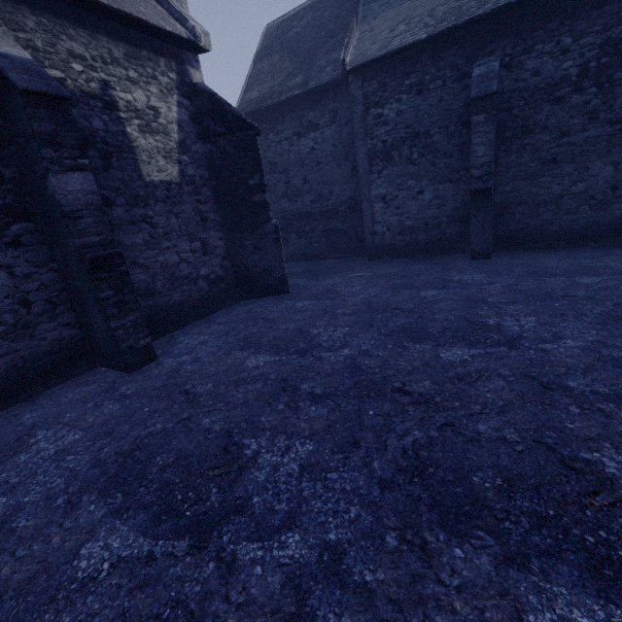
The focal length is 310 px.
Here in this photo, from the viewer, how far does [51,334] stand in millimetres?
5910

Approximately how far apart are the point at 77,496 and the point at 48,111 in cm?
563

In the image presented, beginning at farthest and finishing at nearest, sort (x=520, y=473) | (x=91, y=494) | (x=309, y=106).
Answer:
(x=309, y=106) > (x=91, y=494) > (x=520, y=473)

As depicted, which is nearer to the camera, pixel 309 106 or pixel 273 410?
pixel 273 410

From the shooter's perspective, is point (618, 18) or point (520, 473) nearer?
point (520, 473)

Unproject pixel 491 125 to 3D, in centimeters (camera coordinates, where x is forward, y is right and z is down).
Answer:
(913, 529, -544)

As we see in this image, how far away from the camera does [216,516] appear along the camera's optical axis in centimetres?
276

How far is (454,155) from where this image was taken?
10672 mm

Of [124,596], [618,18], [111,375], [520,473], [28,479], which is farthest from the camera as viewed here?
[618,18]

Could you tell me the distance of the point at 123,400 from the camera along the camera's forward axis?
5035mm

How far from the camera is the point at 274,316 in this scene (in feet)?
26.4

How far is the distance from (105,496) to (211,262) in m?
6.81

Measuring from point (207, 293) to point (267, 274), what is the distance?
1.96m

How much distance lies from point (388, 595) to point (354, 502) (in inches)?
27.5

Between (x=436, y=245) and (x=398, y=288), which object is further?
(x=436, y=245)

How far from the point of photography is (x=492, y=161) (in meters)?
9.38

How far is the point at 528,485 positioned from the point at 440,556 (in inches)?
39.8

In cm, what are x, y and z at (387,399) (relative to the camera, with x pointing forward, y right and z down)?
(397, 97, 113)

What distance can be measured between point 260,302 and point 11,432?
609 cm

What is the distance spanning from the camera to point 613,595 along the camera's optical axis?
1.84 metres

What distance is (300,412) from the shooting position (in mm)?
4004

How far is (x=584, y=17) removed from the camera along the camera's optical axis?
8.20 meters

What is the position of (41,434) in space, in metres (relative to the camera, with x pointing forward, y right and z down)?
(4.46, -3.87, 1.78)
